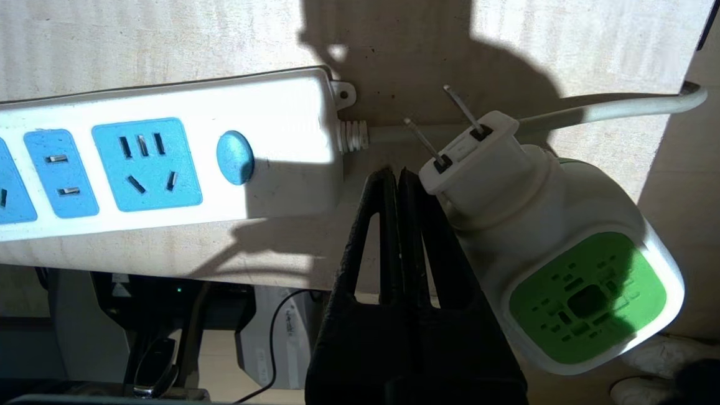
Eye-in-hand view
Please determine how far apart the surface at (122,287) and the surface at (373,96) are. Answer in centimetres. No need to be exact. ~91 cm
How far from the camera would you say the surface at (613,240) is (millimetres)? ~110 mm
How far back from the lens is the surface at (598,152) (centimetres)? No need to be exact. ~18 cm
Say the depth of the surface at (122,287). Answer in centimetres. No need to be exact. ~88 cm
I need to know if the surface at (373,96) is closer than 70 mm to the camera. No
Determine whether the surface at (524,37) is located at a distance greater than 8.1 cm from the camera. Yes
